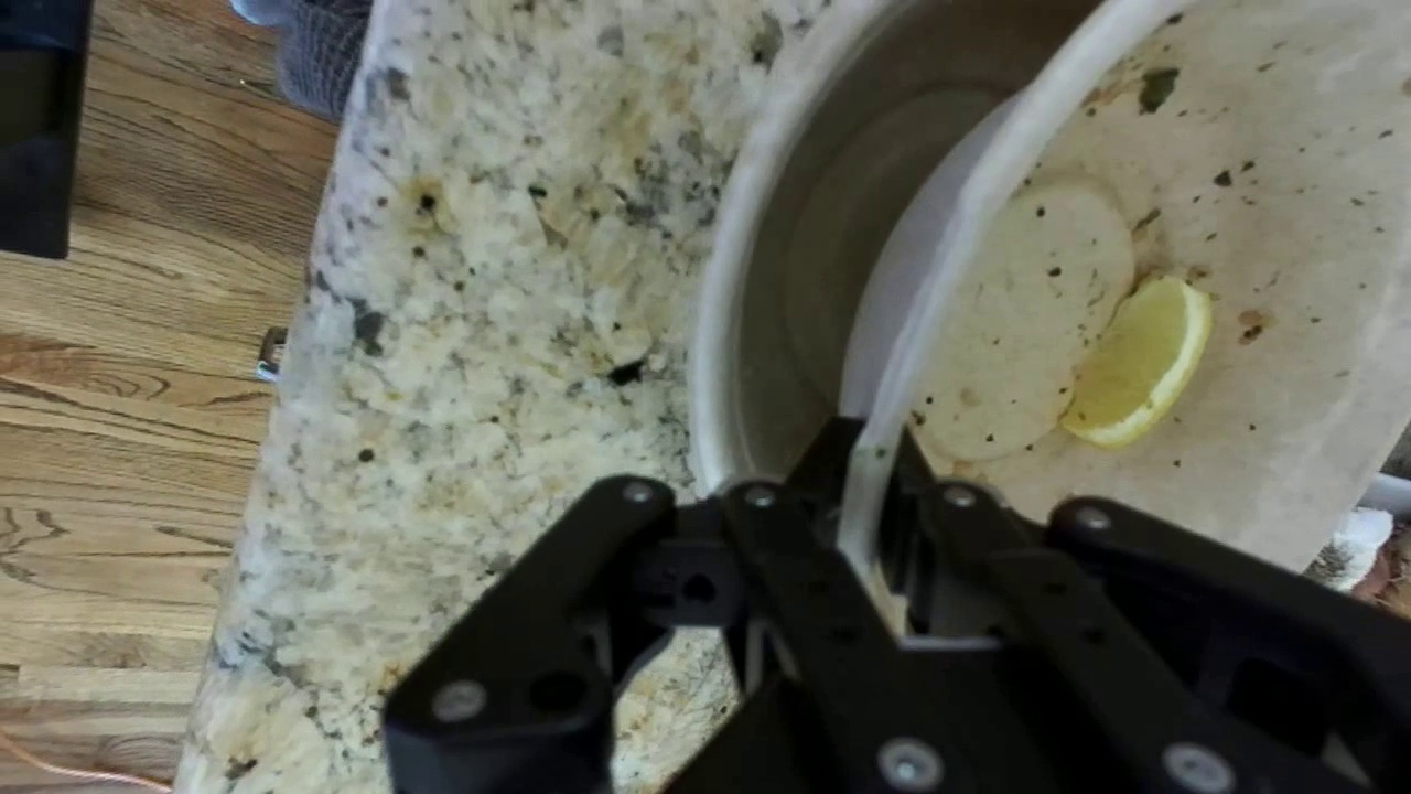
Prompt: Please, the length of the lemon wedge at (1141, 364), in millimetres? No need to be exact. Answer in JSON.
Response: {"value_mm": 54}

